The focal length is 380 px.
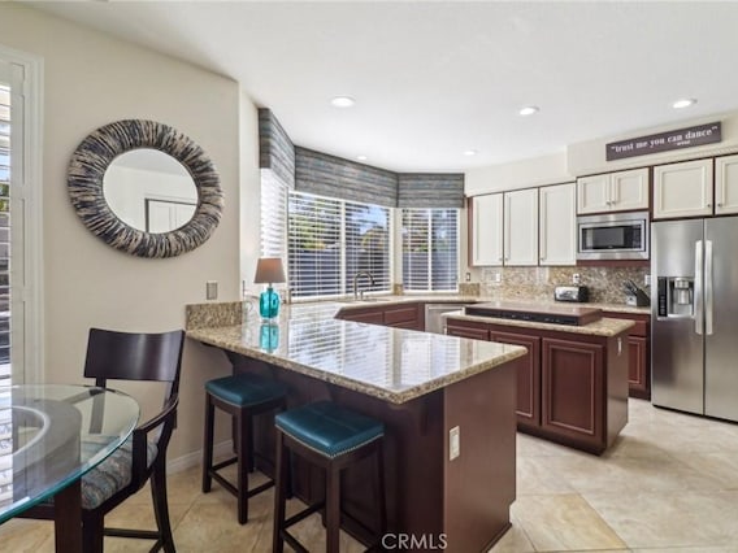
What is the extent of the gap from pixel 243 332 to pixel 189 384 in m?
0.61

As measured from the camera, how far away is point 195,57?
2.41 meters

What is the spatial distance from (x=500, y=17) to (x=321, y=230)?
117 inches

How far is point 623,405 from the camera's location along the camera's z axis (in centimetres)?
270

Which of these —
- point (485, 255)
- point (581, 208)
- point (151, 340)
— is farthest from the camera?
point (485, 255)

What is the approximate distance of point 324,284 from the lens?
4.60 meters

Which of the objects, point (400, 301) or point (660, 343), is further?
point (400, 301)

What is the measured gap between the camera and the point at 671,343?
3.24 meters

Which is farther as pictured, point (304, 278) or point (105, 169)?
point (304, 278)

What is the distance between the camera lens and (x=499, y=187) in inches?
189

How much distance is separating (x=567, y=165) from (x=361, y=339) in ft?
11.1

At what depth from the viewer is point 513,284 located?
485 centimetres

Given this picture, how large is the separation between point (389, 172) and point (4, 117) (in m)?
3.91

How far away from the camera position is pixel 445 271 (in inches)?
211

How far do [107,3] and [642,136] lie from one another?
420 cm

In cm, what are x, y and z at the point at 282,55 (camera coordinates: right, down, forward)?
(-52, -135, 234)

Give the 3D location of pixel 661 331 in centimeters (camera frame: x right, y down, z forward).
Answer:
(263, 49, 329)

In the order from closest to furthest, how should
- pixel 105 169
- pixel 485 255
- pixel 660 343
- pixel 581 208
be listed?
1. pixel 105 169
2. pixel 660 343
3. pixel 581 208
4. pixel 485 255

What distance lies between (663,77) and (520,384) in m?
2.38

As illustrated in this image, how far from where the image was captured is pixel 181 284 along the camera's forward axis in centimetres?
248

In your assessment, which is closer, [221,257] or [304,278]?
[221,257]

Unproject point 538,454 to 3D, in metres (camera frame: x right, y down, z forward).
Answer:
(1.18, 1.24, 2.59)

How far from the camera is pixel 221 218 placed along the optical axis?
2.61m
